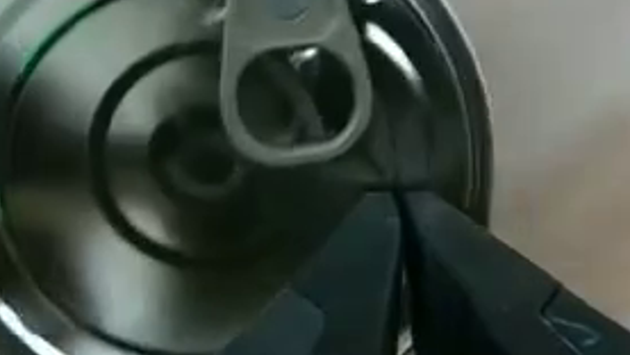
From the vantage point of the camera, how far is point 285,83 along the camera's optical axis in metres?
0.134

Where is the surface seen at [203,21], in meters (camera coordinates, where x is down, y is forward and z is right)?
(-0.029, 0.133, -0.020)

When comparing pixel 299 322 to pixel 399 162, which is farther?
pixel 399 162

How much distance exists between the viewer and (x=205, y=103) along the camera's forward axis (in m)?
0.137

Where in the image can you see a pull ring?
[287,35]

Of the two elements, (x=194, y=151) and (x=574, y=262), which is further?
(x=574, y=262)

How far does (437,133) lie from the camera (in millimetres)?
140

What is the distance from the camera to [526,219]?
0.156 meters

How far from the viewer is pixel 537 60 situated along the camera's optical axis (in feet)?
0.485

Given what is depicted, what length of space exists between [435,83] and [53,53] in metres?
0.071

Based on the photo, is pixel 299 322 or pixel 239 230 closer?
pixel 299 322

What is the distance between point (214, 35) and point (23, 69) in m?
0.036

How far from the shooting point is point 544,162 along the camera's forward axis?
153 millimetres

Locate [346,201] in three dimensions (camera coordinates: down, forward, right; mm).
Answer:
(4, 140, 6)

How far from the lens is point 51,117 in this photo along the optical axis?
0.450ft

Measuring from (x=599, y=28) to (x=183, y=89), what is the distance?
3.33 inches

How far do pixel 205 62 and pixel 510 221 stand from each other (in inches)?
2.82

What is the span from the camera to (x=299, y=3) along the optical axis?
13.0cm
